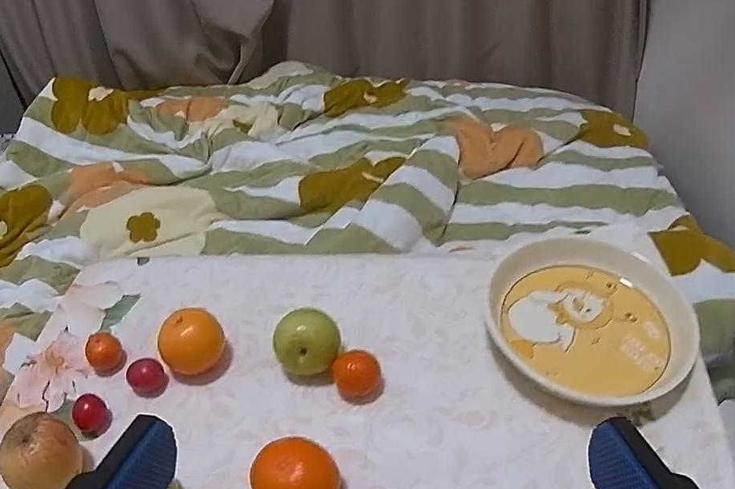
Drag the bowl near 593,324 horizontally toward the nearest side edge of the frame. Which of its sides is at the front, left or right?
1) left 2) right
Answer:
2
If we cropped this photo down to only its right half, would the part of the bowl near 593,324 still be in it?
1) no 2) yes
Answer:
2
